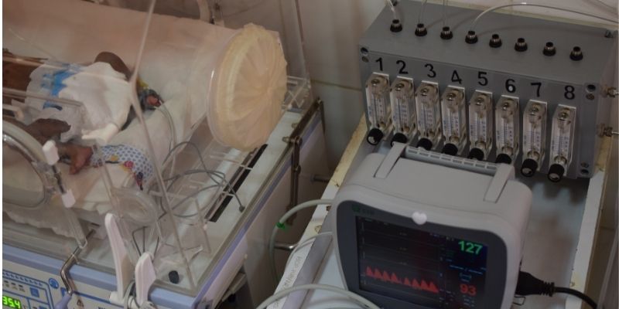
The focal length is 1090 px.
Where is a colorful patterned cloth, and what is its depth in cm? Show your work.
Position in the image: (125, 161)
Edge pixels: (94, 151), (152, 172)
Size in pixels = √((152 − 94)² + (172 − 151)²) = 62 px
Actual size ≈ 9.5 cm
Depth = focal length × actual size ÷ size in pixels = 1090 × 9.5 ÷ 62 = 167.0 cm
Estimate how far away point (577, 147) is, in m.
1.74
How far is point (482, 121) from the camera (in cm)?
176.0
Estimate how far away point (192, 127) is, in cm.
173.1
